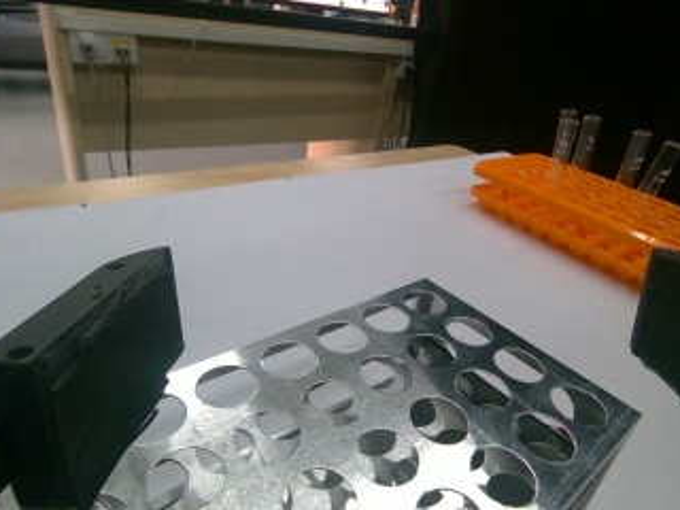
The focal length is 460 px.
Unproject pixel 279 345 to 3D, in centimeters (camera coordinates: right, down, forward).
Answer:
(-2.0, 3.1, 15.8)

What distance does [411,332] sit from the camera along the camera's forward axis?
179 millimetres

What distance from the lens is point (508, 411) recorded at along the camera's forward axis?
5.88 inches

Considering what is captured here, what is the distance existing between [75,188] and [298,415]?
1.417 feet

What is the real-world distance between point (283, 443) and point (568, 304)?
29.7 cm

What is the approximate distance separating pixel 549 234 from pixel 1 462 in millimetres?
452

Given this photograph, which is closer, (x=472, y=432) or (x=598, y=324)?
(x=472, y=432)

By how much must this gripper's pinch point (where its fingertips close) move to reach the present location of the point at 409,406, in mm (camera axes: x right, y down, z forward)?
(8, 46, 34)

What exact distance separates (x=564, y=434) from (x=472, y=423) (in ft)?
0.099

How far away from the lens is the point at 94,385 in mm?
67

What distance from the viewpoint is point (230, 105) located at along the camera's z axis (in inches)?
64.18

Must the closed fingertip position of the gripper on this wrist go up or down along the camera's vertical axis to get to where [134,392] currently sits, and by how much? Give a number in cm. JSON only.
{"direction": "down", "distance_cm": 2.1}

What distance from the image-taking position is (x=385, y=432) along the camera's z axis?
0.135 metres

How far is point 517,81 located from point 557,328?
1246mm

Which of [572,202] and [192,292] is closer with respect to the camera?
[192,292]

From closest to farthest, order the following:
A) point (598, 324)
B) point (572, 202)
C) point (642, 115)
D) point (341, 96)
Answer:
point (598, 324)
point (572, 202)
point (642, 115)
point (341, 96)

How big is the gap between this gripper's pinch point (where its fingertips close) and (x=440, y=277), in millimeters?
264

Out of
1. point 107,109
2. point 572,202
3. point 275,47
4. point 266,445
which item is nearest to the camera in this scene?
point 266,445

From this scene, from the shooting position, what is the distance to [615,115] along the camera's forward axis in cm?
112.8

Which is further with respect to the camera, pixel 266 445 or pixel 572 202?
pixel 572 202

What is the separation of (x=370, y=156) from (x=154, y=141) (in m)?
1.106

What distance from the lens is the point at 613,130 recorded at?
113.6 cm

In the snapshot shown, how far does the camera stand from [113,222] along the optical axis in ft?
1.243

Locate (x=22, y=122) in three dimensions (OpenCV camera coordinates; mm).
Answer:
(-1821, -763, 2697)

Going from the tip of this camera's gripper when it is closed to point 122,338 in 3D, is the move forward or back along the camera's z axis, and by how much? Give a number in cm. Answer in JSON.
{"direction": "back", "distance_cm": 3.8}

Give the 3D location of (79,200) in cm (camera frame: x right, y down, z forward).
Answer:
(-24.6, -5.1, 44.4)

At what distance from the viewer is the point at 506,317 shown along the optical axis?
0.328 metres
